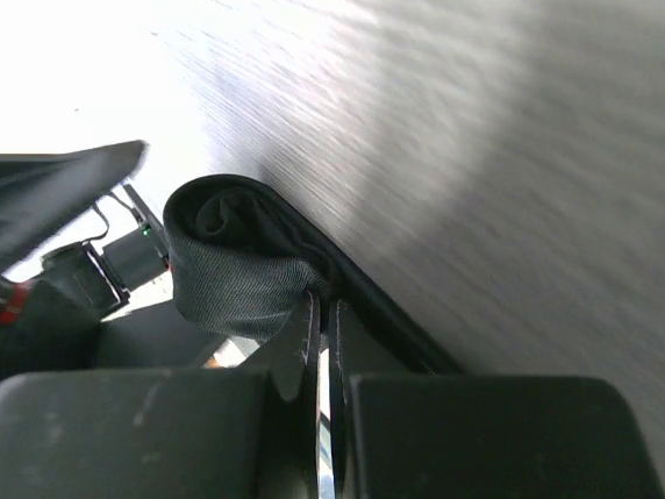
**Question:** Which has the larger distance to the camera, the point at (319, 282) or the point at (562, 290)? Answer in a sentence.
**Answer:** When the point at (319, 282) and the point at (562, 290) are compared by camera distance, the farther is the point at (319, 282).

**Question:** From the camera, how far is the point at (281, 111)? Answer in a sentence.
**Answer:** The camera depth at the point at (281, 111) is 120 mm.

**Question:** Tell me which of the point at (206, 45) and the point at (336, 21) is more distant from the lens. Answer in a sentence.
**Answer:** Given the point at (206, 45) and the point at (336, 21), the farther one from the lens is the point at (206, 45).

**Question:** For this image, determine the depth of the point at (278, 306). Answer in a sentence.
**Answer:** Measured from the camera, the point at (278, 306) is 144 mm away.

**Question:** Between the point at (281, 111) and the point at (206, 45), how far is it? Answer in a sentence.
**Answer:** The distance separating the point at (206, 45) and the point at (281, 111) is roughly 42 mm.

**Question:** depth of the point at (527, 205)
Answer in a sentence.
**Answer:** The distance between the lens and the point at (527, 205) is 68 mm.

